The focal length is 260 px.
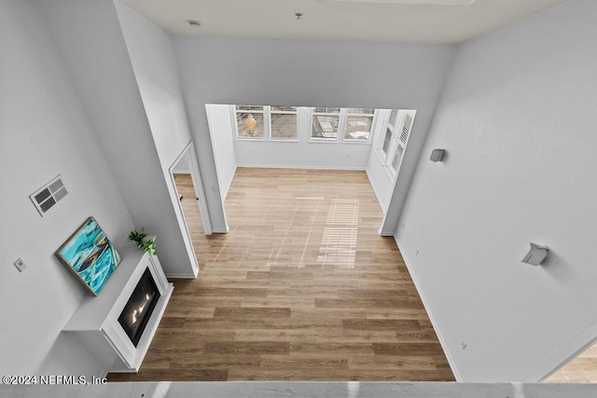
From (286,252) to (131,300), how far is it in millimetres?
2421

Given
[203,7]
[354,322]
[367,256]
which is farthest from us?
[367,256]

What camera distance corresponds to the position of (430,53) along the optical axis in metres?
3.25

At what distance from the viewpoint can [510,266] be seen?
2305 millimetres

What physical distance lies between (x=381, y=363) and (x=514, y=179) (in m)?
2.53

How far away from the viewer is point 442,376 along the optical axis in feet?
10.1

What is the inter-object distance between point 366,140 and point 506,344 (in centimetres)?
550

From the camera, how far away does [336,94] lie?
3535mm

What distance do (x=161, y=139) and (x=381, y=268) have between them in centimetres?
385

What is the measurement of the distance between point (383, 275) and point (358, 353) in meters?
1.43

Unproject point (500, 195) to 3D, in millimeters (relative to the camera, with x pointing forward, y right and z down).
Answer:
(2428, 1916, -35)

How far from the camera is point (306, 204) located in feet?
19.5

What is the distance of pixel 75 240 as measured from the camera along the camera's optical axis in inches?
95.6

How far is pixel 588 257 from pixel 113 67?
13.0 ft

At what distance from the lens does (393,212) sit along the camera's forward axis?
4852mm

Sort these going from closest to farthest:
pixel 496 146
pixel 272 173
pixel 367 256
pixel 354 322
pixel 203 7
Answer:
1. pixel 203 7
2. pixel 496 146
3. pixel 354 322
4. pixel 367 256
5. pixel 272 173

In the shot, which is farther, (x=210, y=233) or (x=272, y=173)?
(x=272, y=173)

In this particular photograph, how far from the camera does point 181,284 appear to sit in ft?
13.1

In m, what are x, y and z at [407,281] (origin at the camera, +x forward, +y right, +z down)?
(4.20, 1.78, 1.35)

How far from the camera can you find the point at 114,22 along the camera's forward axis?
2131 mm

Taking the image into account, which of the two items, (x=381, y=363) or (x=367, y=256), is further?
(x=367, y=256)

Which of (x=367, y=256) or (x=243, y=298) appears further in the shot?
(x=367, y=256)

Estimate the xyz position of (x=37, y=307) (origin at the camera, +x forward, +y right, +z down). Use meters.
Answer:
(2.13, -2.17, 0.90)
